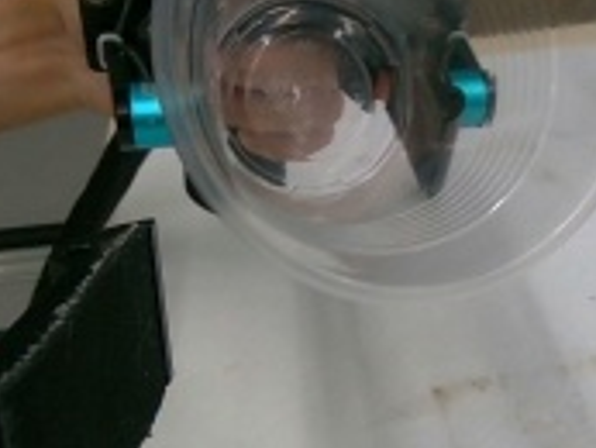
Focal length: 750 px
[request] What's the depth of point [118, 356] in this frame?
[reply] It's 9 centimeters away.
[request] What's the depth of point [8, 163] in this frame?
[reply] It's 192 centimeters away.
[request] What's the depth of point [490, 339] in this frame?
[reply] It's 31 centimeters away.
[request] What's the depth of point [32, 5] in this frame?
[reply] It's 33 centimeters away.
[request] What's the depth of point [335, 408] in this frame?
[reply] It's 29 centimeters away.
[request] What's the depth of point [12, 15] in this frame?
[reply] It's 34 centimeters away.
